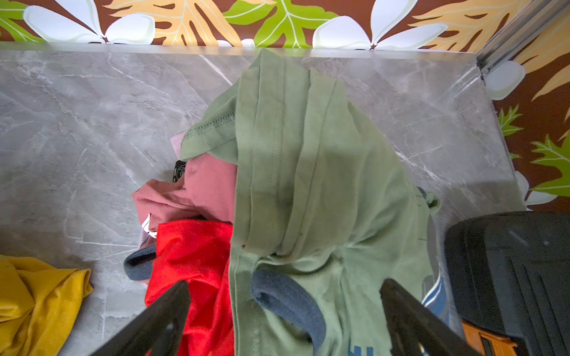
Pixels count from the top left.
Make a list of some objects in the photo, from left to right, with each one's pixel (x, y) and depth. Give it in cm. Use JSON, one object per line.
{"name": "dark gray sock", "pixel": [138, 266], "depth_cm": 18.8}
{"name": "red cloth", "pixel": [196, 252], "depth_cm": 17.5}
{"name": "red cloth", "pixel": [206, 188], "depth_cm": 19.1}
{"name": "dark gray sock", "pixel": [276, 292], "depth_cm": 14.8}
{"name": "green shirt", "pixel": [324, 202], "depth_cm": 14.6}

